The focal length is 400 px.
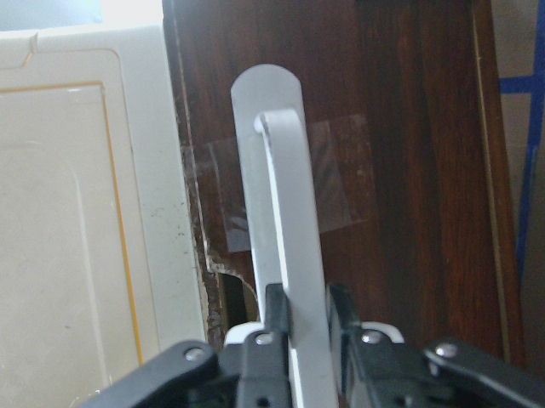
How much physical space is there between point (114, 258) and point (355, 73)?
19.0 cm

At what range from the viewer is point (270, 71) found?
0.553 ft

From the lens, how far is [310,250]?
0.146m

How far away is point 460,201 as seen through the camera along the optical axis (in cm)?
25.6

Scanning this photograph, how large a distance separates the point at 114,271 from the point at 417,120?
0.213 meters

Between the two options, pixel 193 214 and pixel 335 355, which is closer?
pixel 335 355

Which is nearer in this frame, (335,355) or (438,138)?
(335,355)

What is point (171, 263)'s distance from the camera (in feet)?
0.817

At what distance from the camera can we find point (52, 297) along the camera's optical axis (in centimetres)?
24.3

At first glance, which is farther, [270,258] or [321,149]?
[321,149]

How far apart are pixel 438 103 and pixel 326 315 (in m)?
0.171

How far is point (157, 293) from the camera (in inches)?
9.79

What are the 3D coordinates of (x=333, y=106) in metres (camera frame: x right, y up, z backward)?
(0.034, 0.060, -0.250)

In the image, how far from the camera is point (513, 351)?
10.23 inches

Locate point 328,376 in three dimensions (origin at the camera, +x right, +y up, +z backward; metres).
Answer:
(0.018, -0.065, -0.149)

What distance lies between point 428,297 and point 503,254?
56 mm

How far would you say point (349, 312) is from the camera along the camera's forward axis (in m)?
0.127

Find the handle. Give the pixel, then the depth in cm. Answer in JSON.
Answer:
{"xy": [286, 213], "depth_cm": 14.4}
